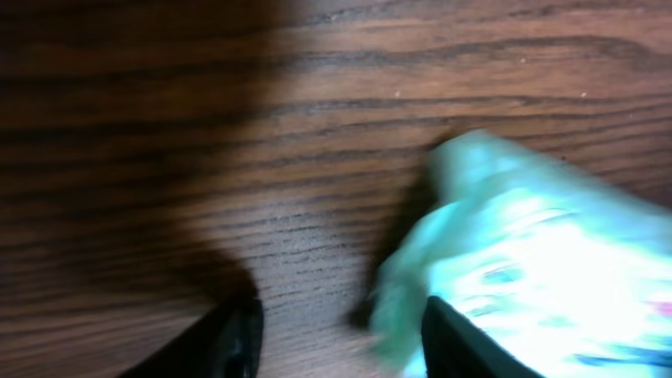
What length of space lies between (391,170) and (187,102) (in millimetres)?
49

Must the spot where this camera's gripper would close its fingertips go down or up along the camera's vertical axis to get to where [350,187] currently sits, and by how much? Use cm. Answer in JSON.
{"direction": "up", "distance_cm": 3.4}

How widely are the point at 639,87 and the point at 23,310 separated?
0.171m

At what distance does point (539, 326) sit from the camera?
12.0 cm

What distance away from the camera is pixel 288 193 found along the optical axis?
8.2 centimetres

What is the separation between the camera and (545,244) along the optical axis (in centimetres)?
10.3

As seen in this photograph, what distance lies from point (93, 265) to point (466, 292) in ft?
0.327

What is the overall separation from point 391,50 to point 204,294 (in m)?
0.076

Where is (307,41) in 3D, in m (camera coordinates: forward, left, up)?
(0.066, 0.006, 0.029)

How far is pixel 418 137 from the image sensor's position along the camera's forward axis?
0.085 m

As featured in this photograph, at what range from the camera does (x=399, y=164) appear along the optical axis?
87 mm

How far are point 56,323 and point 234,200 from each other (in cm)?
5.4

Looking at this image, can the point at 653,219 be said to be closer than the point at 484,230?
No

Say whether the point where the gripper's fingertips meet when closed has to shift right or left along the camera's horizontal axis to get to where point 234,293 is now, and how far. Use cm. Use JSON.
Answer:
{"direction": "left", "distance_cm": 2.7}

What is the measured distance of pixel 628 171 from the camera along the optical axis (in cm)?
11.5

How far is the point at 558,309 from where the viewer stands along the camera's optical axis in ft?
0.391

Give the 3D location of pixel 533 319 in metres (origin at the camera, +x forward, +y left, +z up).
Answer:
(0.118, -0.068, -0.045)

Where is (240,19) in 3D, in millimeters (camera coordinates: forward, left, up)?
(61, 17, 31)

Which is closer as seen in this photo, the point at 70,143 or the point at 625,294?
the point at 70,143

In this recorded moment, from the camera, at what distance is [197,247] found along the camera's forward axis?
0.271 ft

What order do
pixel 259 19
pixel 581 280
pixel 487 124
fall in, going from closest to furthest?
pixel 259 19 < pixel 487 124 < pixel 581 280

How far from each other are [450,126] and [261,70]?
4.8 cm

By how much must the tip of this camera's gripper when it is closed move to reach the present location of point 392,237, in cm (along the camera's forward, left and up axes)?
(0.4, -1.7, 2.0)

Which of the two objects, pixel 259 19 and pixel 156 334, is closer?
pixel 259 19

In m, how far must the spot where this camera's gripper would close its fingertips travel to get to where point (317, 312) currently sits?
0.013

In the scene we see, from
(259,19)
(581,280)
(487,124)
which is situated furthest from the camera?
(581,280)

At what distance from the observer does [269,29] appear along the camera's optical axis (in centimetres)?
6.4
